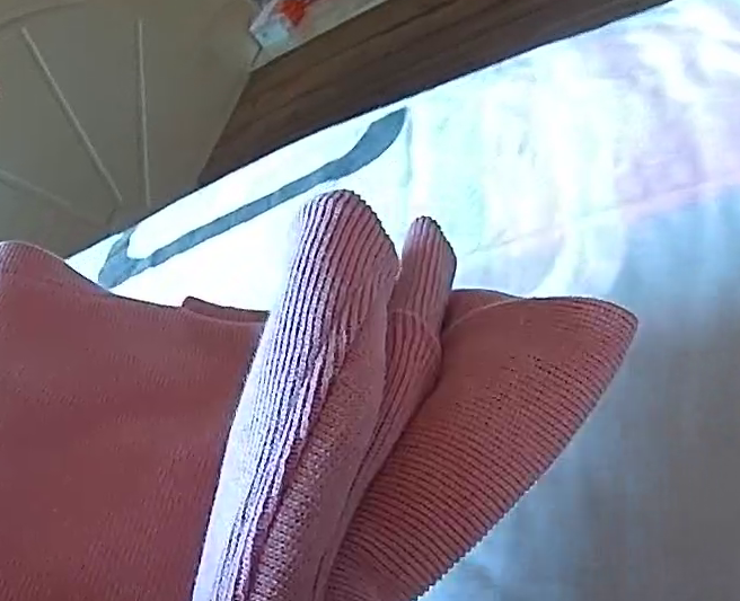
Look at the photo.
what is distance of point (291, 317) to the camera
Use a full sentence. Along the camera's viewing axis, point (291, 317) is 4.7 inches out.
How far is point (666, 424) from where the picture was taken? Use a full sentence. The distance between the lens and point (666, 424) is 9.9 inches.
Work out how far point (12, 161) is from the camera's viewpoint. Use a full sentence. Point (12, 161) lies at roughly 52.1 inches from the camera.
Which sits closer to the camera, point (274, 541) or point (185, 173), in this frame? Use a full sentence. Of point (274, 541) and point (185, 173), nearest the camera position is point (274, 541).
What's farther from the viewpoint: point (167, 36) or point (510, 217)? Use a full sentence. In terms of distance to the camera, between point (167, 36) and point (510, 217) the larger belongs to point (167, 36).
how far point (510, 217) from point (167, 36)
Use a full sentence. From point (510, 217) to point (167, 36) it is 66.1 inches.
